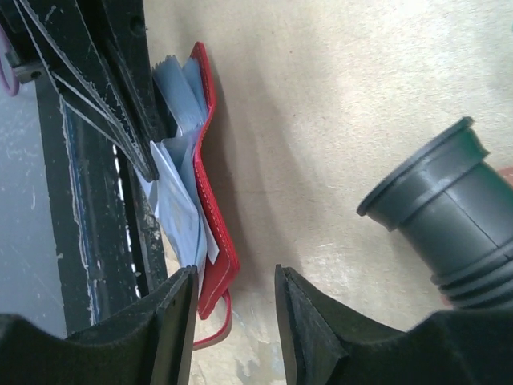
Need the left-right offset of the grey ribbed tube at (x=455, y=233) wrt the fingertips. right by 0.075 metres
